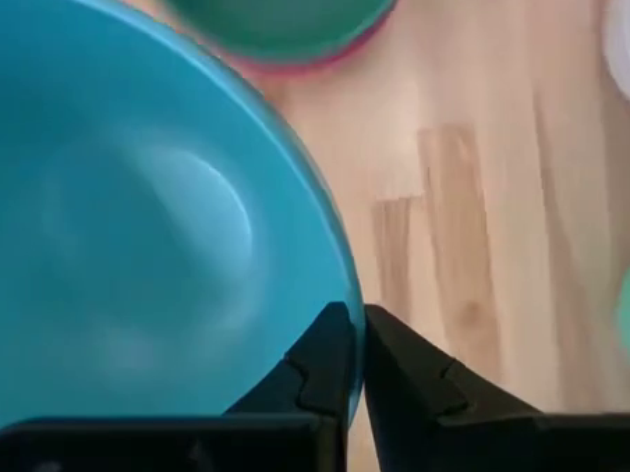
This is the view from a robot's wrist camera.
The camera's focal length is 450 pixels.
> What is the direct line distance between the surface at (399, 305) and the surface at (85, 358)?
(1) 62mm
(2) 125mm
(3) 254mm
(3)
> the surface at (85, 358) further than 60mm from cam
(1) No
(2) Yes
(2)
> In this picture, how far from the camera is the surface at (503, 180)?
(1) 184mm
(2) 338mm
(2)
